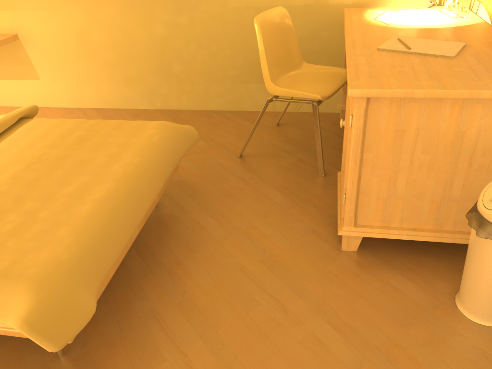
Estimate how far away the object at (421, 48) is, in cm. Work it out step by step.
Edge pixels: (384, 42), (460, 50)
Real size ~ 32.0 cm
Apparent size = sqrt((460 - 384)**2 + (50 - 42)**2) = 76 px
Focal length ~ 430 px
Depth = focal length * real size / apparent size = 430 * 32.0 / 76 = 181.1 cm
